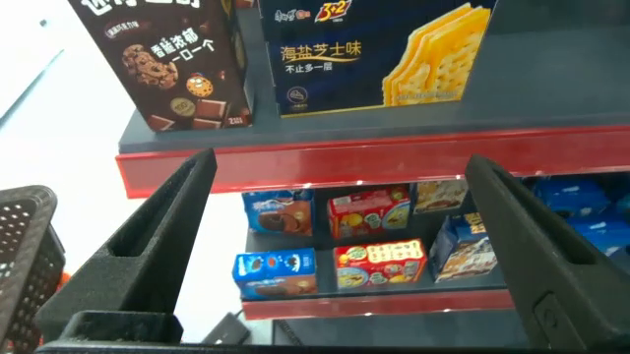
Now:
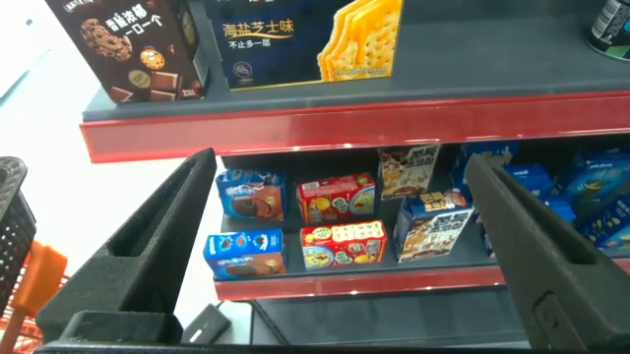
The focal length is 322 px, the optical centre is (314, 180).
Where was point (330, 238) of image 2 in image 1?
[366, 259]
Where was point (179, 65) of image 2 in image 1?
[228, 92]
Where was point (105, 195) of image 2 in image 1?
[121, 198]
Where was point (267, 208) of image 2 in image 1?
[295, 224]
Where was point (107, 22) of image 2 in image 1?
[153, 48]
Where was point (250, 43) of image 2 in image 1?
[309, 67]
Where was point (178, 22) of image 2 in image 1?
[231, 46]
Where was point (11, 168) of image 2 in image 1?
[40, 199]
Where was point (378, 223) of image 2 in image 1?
[416, 243]
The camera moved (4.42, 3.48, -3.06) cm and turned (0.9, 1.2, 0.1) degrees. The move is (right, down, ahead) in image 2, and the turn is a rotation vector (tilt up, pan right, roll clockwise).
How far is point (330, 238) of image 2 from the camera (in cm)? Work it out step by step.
In image 1: (366, 259)
Lens distortion: small
Corrected for the turn = (366, 259) rotated by (-0.9, -1.2, -0.1) degrees = (359, 264)
Parallax in x = 359 - 330 = 29 px
Pixels from centre = 359 - 314 = 45 px
Depth = (focal length * move right - pixels from centre * move ahead) / parallax = (322 * 4.42 - 45 * (-3.06)) / 29 = (1423.24 - (-137.7)) / 29 = 1560.94 / 29 = 53.8 cm
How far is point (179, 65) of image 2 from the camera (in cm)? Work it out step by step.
In image 1: (228, 92)
Lens distortion: small
Corrected for the turn = (228, 92) rotated by (-0.9, -1.2, -0.1) degrees = (221, 97)
Parallax in x = 221 - 179 = 42 px
Pixels from centre = 221 - 314 = -93 px
Depth = (focal length * move right - pixels from centre * move ahead) / parallax = (322 * 4.42 - (-93) * (-3.06)) / 42 = (1423.24 - 284.58) / 42 = 1138.66 / 42 = 27.1 cm
